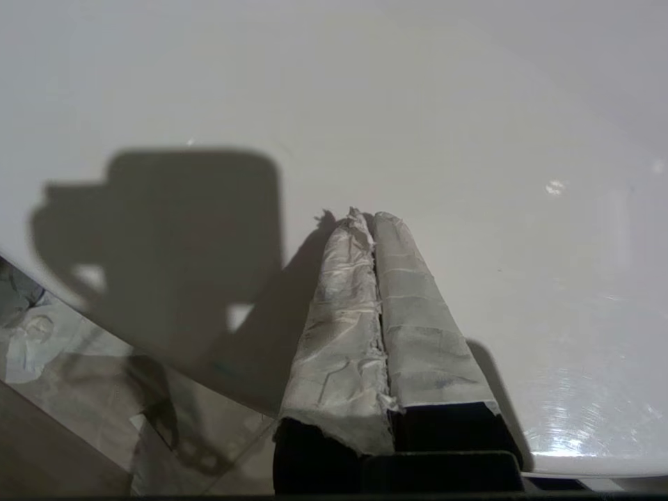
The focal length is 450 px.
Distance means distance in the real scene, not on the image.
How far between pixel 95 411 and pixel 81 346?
0.379 feet

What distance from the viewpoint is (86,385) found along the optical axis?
2.348 feet

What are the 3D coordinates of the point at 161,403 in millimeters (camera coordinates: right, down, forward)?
(-297, 264, 767)

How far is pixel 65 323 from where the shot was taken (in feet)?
2.236

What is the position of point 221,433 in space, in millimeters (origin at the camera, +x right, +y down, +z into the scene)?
(-201, 325, 795)

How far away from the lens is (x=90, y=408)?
2.376 ft

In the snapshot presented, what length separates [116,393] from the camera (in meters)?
0.737

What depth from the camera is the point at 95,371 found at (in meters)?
0.717

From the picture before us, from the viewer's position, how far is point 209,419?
2.600ft

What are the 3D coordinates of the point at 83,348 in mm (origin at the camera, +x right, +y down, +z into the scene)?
(-397, 156, 703)

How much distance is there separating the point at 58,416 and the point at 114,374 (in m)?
0.106

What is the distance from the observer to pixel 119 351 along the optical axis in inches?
28.76

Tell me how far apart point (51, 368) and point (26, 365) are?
0.033 m

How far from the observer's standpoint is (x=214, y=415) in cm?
79.4

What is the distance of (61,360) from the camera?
69.3cm
